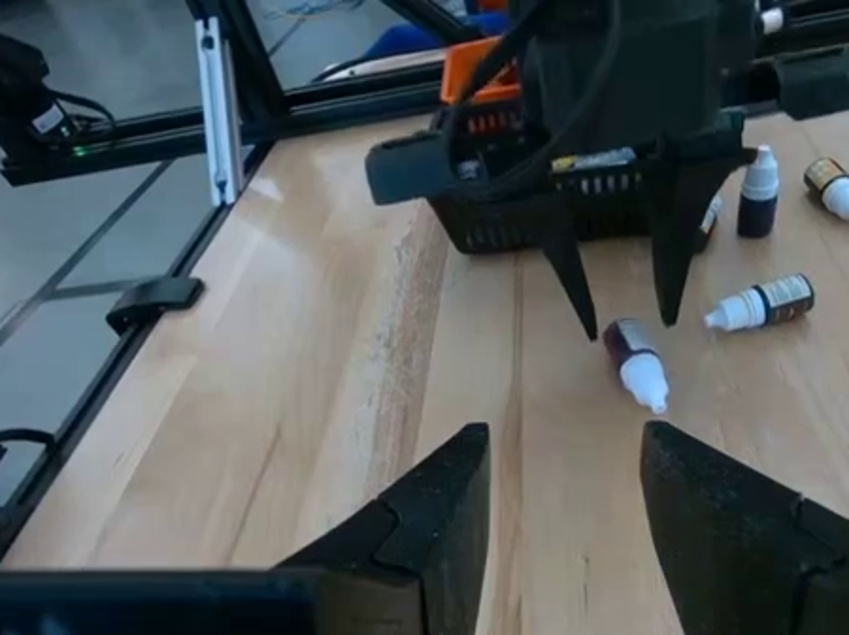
| alignment offset from the gripper axis to the black basket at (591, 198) | 0.04 m right; 0.01 m up |
| shift to point the fingers at the white cap at (844, 198) | 0.17 m right; 0.01 m up |
| axial distance tip to the white cap at (844, 198) | 0.24 m |
